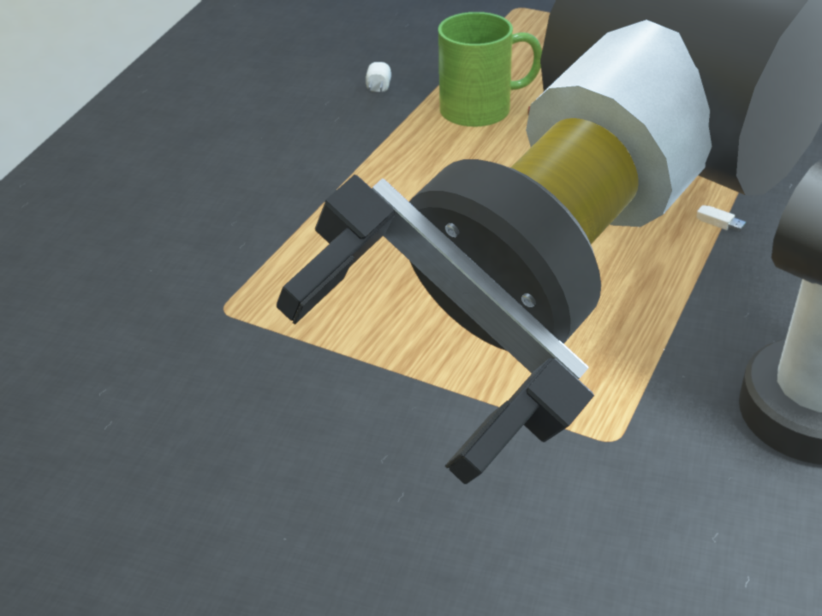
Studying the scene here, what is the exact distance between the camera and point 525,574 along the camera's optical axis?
27.80 inches

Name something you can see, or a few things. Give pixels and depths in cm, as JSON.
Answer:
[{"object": "plug", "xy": [719, 218], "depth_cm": 99.0}]

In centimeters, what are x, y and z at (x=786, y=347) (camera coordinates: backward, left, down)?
(-76.6, -27.5, 2.9)

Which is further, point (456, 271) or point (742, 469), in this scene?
point (742, 469)

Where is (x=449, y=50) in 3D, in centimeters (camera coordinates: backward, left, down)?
(-110.3, -4.1, -27.2)

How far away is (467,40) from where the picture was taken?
3.822 feet

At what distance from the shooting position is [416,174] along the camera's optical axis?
1082mm

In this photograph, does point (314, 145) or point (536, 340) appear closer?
point (536, 340)

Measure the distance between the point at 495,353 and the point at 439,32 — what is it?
412 millimetres

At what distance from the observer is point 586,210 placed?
360 millimetres

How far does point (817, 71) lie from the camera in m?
0.40

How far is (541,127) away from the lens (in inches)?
15.69

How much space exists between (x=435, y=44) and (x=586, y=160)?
0.98 meters

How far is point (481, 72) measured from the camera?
1107mm

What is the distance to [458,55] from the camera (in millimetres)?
1099

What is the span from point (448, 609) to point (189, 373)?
31.0 cm

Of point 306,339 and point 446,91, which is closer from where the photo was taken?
point 306,339

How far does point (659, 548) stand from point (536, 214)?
45.3 cm
